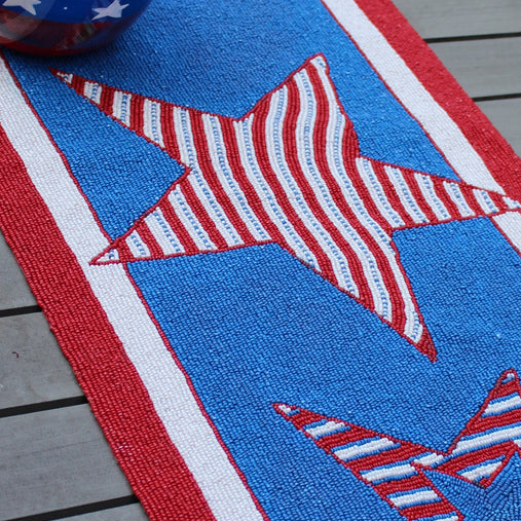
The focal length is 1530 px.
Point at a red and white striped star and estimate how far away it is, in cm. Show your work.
Location: (290, 190)
Endpoints: (56, 74), (517, 207)
Size in the image = sqrt((517 - 56)^2 + (207 - 74)^2) = 480 px
True size: about 26.3 cm
Distance from the camera = focal length * true size / size in the image = 1530 * 26.3 / 480 = 83.8 cm
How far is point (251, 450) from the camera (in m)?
0.725
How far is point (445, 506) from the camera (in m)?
0.727
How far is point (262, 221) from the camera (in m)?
0.815
